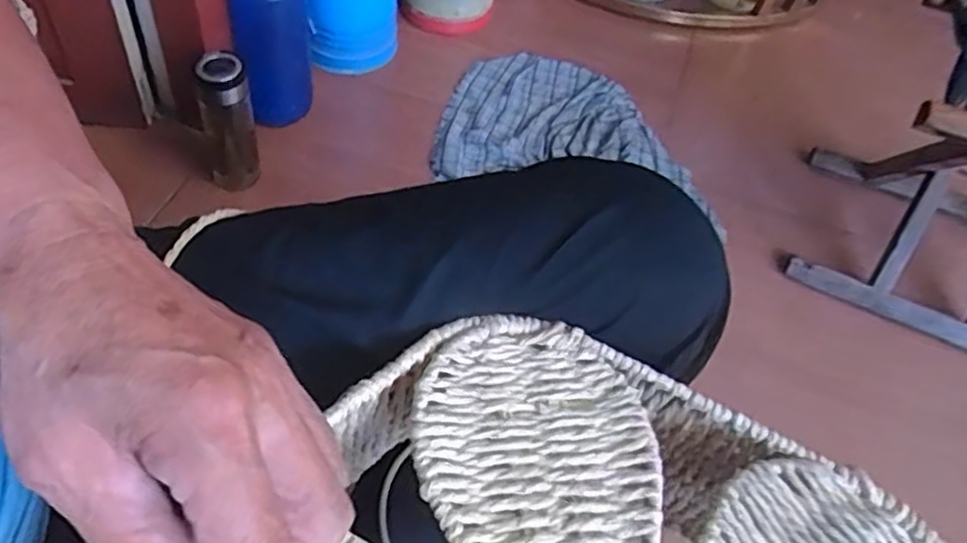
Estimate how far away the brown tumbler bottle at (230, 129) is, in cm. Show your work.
Edge pixels: (216, 51), (239, 190)
Physical size ≈ 18.4 cm
Size in pixels = √((239 - 216)² + (190 - 51)²) = 141 px
Focal length ≈ 720 px
Depth = focal length × physical size / size in pixels = 720 × 18.4 / 141 = 94.0 cm
